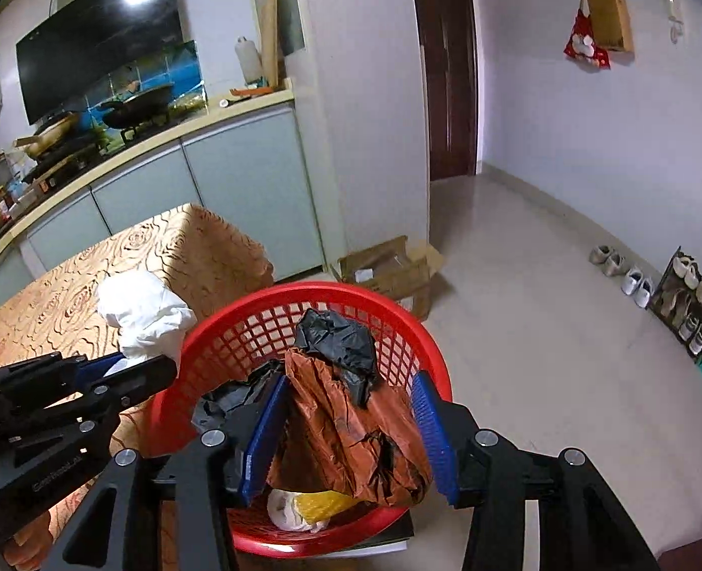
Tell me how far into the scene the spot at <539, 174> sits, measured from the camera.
158.7 centimetres
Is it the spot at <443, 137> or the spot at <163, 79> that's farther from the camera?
the spot at <443, 137>
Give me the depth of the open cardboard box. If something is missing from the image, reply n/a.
99.6 centimetres
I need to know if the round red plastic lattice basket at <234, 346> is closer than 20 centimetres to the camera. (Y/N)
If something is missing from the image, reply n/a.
N
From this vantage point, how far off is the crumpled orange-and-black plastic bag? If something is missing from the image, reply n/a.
10.2 centimetres
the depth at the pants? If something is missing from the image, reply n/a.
n/a
